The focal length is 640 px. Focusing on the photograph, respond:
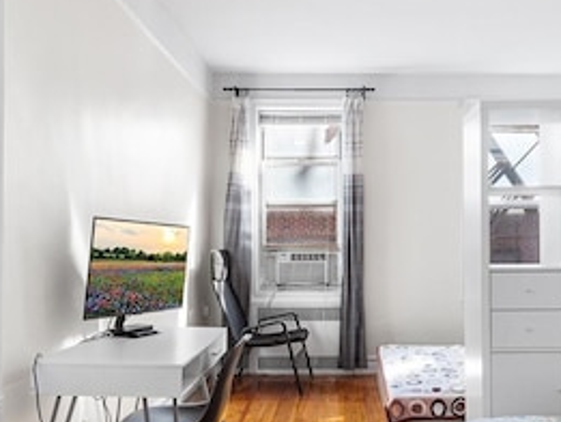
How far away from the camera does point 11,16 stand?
249cm

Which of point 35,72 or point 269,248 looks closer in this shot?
point 35,72

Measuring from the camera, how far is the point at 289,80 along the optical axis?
6003mm

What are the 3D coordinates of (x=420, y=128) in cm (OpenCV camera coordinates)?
(132, -76, 596)

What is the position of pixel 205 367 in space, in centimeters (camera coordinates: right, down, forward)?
(-33, 70, 287)

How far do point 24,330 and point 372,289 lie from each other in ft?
12.6

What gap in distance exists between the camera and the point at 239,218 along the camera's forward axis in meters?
5.83

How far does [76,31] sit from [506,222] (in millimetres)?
2134

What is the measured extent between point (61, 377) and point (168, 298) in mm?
1315

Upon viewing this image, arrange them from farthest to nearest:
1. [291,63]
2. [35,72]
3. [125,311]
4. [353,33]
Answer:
[291,63] > [353,33] > [125,311] > [35,72]

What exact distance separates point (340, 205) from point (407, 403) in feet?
8.46

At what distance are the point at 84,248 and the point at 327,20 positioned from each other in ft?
7.81

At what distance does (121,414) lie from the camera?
135 inches

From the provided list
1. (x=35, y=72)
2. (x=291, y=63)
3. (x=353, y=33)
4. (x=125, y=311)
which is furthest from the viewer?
(x=291, y=63)

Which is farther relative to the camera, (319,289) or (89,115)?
(319,289)

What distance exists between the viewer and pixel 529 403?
2721 millimetres

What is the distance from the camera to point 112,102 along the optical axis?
349cm

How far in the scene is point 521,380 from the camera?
2726 millimetres

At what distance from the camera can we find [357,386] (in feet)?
17.4

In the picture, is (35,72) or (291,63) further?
(291,63)

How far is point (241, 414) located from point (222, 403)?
2.05 metres

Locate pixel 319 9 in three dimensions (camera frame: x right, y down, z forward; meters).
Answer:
(0.27, -1.30, 4.29)

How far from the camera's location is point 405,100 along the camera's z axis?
19.6 ft
